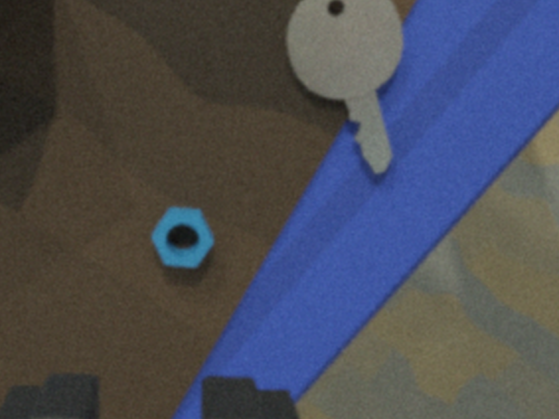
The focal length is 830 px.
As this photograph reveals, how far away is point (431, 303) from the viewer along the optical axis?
3.459 ft

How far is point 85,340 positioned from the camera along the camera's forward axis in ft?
0.680

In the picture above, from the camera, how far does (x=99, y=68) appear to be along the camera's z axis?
19.3 centimetres

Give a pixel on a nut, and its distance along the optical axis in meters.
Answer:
[190,253], 0.199 meters

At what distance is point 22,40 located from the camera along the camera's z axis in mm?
190

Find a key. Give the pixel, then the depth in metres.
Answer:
(348, 56), 0.196 metres

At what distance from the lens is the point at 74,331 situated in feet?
0.677
